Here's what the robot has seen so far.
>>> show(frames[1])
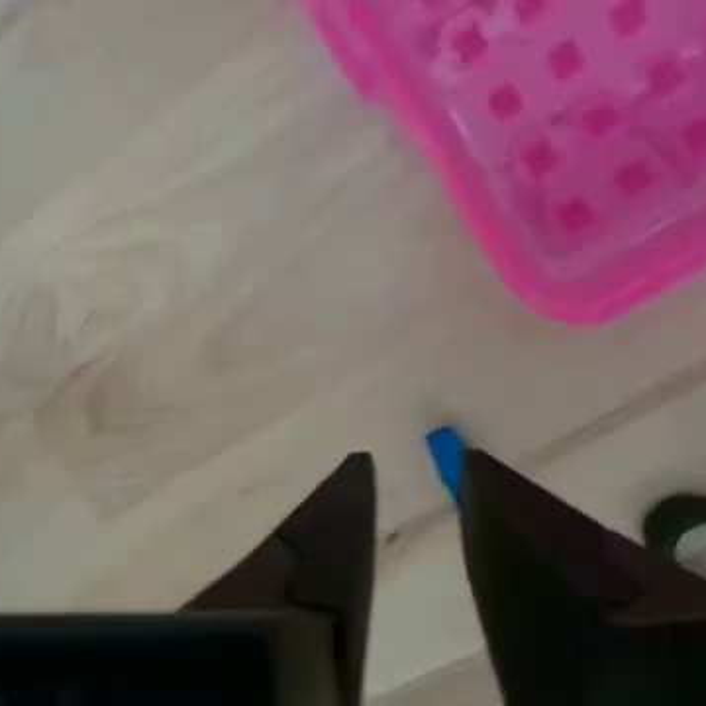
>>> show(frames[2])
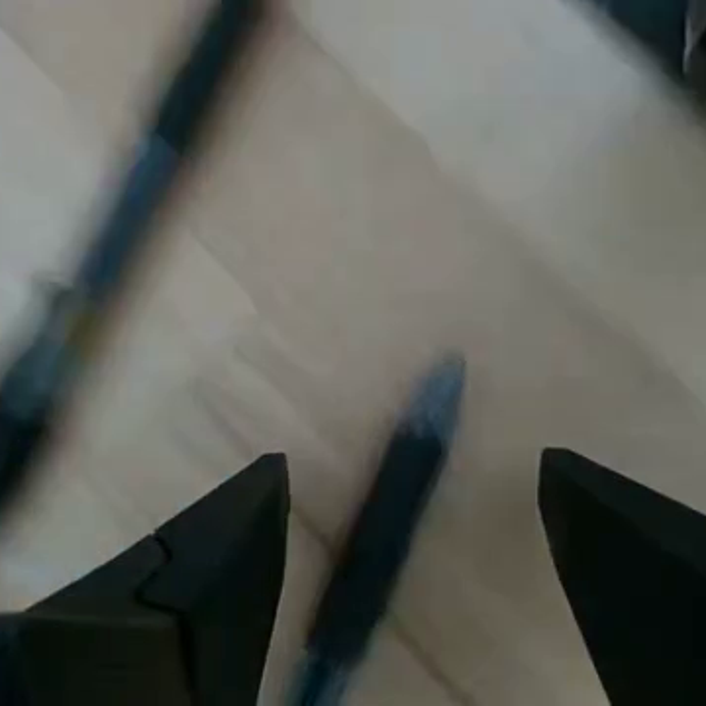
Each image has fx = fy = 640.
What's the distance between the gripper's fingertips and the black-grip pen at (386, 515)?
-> 0.4 in
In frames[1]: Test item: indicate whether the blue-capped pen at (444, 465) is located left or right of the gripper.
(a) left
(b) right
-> b
